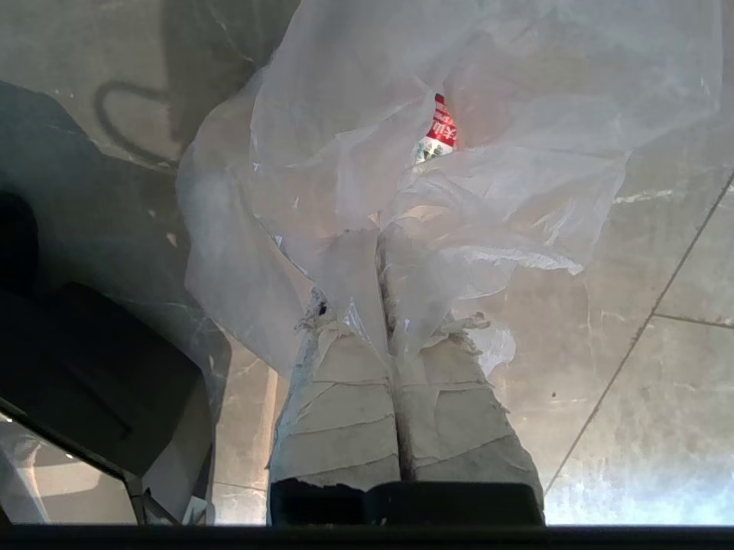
Question: Please report the distance between the lens and the spot at pixel (733,30). (in m)
Answer: It's about 0.408 metres away.

Question: Given the spot at pixel (632,494) and the spot at pixel (45,131), return the one farther from the camera.
Answer: The spot at pixel (632,494).

Question: Need the closer of the spot at pixel (715,340) and the spot at pixel (172,124) to the camera.
Answer: The spot at pixel (172,124) is nearer.

Question: What's the range from the camera to the spot at pixel (690,146) in m?
Answer: That's 0.454 metres.

